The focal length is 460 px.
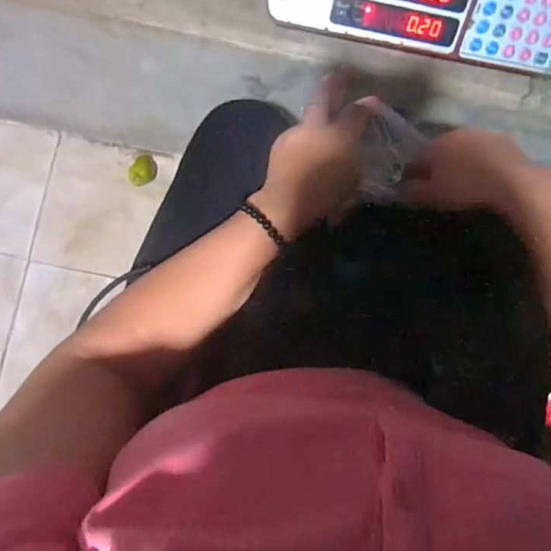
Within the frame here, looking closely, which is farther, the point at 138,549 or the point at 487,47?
the point at 487,47

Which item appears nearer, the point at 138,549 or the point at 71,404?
the point at 138,549

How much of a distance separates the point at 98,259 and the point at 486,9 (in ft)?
2.549

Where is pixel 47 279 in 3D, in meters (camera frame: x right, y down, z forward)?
(-0.443, 0.000, 0.901)

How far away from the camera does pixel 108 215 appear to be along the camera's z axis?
3.020ft

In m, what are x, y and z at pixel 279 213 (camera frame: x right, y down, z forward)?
(0.004, -0.053, 0.366)

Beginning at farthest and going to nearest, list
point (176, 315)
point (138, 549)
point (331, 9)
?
point (331, 9) → point (176, 315) → point (138, 549)

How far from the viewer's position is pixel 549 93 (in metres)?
0.515

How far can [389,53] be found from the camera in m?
0.502

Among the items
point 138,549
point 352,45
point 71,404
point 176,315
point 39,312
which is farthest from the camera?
point 39,312

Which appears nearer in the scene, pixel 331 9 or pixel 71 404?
pixel 71 404

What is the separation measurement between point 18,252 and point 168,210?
579 millimetres

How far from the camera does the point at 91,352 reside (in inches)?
12.34

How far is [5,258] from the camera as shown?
0.901 metres

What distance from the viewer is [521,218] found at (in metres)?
0.358

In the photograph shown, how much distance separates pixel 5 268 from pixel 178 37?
0.637 meters

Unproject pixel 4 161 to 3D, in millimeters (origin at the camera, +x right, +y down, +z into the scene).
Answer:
(-529, -229, 880)

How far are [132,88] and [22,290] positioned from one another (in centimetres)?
47.9

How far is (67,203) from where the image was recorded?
904 mm

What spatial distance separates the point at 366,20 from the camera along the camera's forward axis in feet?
1.500

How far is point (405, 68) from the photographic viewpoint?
51.2 cm

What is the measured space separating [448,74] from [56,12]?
1.476 ft

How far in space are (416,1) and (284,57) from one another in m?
0.148
